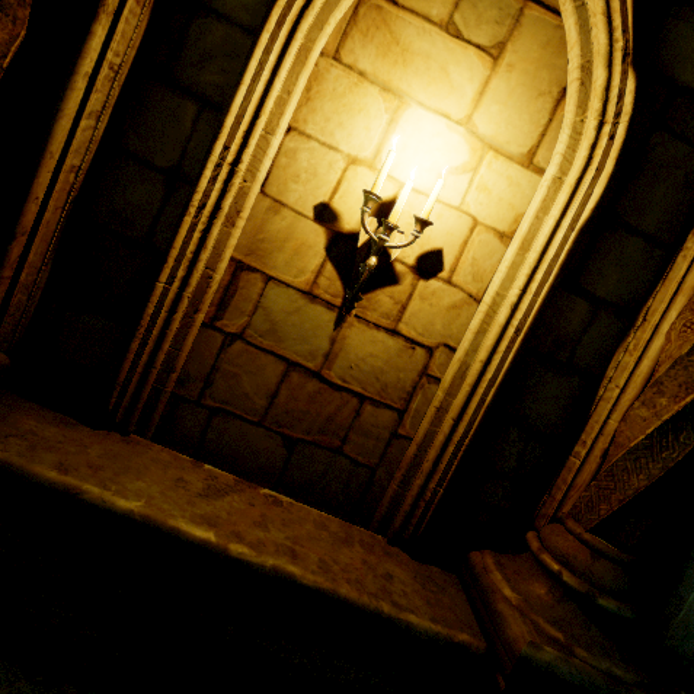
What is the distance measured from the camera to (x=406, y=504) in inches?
119

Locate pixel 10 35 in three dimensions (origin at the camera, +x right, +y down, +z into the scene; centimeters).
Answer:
(-164, -152, 223)

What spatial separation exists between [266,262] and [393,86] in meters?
1.32

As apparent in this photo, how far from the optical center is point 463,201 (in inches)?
114

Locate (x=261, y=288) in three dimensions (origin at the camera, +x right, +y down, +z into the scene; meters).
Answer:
(-0.54, -0.37, 2.94)

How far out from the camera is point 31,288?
2632 millimetres

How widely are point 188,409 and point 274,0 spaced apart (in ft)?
7.92

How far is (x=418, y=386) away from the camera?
10.1 ft

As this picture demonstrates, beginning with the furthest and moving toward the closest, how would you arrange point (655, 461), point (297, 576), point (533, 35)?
point (533, 35) → point (655, 461) → point (297, 576)

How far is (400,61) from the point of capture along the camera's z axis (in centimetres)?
274

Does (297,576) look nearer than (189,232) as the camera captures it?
Yes

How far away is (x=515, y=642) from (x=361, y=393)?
155 centimetres

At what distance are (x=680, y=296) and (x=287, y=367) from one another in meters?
2.43

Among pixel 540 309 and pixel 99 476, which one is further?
pixel 540 309

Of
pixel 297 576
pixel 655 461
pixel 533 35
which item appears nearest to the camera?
pixel 297 576

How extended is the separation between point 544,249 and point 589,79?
1058 millimetres

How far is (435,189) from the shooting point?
2715 millimetres

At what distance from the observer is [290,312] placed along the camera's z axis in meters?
2.96

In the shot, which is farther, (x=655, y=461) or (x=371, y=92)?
(x=371, y=92)

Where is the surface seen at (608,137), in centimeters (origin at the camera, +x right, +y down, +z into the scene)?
(152, -121, 264)

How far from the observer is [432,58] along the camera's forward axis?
9.00 feet

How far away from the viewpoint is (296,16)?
2495 millimetres

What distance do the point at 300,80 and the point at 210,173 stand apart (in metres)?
0.77
